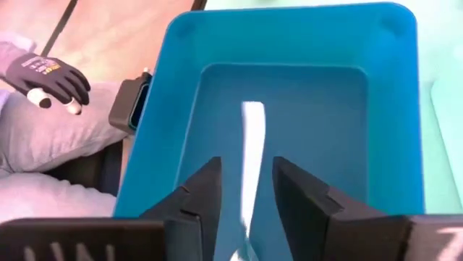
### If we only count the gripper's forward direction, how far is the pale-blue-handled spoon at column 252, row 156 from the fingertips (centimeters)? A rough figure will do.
10

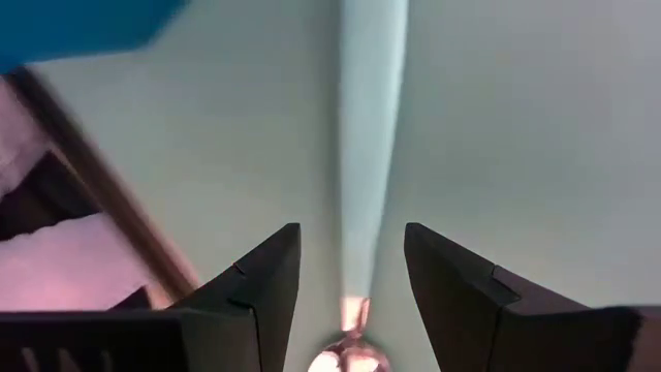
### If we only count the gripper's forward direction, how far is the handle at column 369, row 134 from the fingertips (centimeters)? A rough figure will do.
2

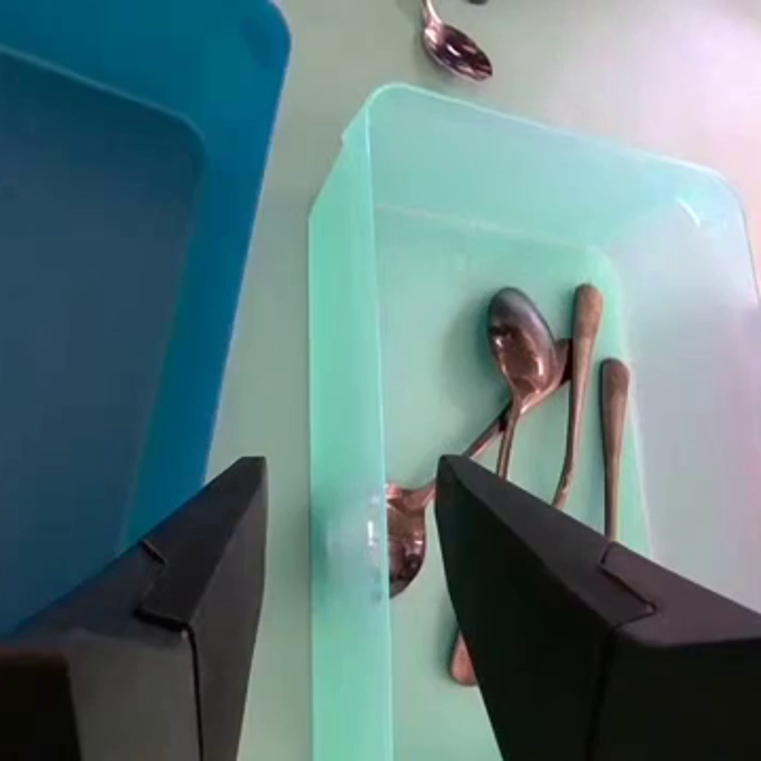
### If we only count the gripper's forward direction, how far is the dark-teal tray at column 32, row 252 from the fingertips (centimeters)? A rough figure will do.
15

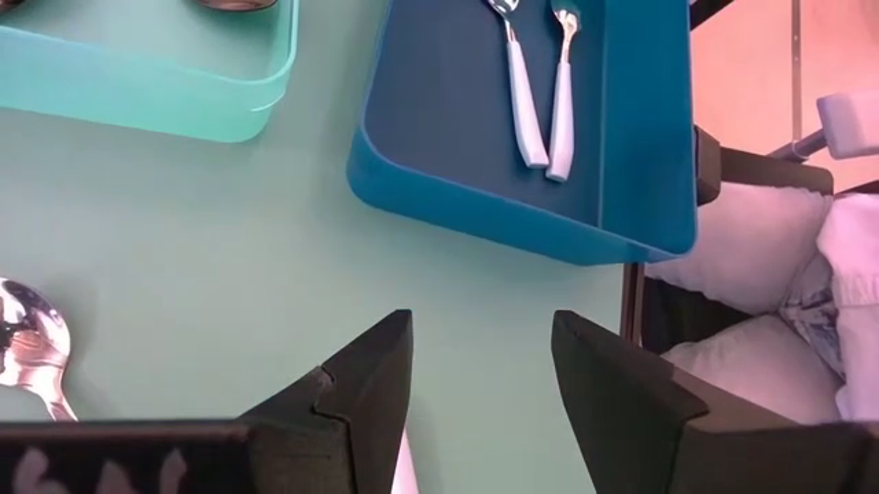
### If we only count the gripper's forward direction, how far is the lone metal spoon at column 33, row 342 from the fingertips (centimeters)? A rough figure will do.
4

